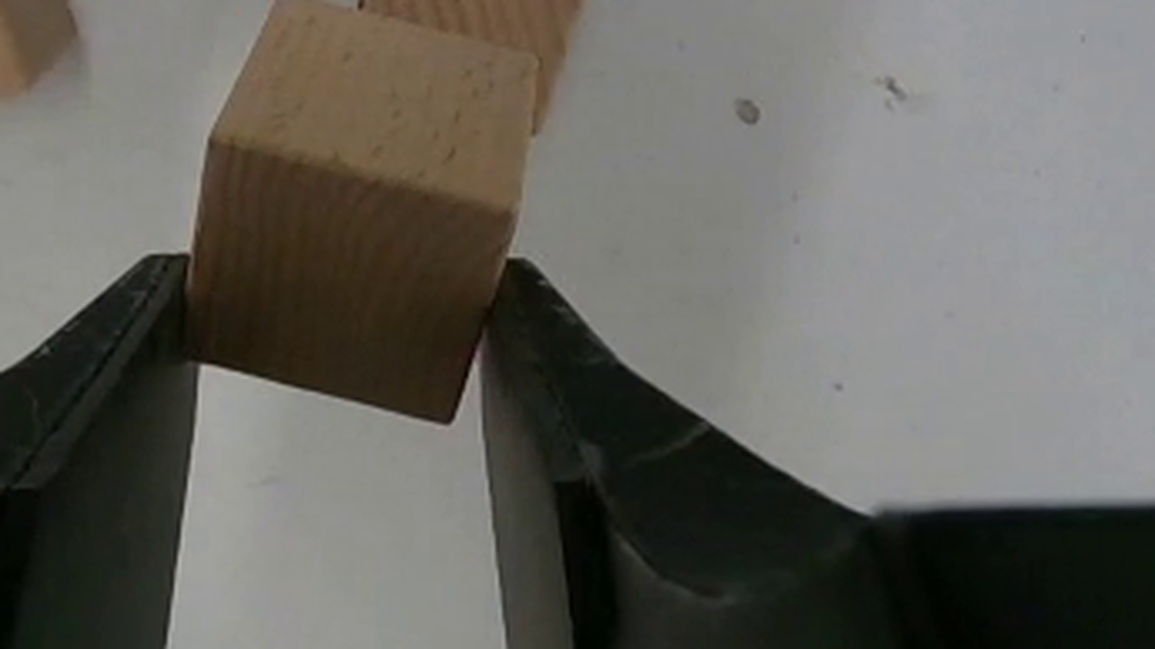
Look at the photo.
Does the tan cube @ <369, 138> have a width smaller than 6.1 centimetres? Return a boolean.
true

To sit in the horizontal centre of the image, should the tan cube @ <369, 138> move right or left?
right

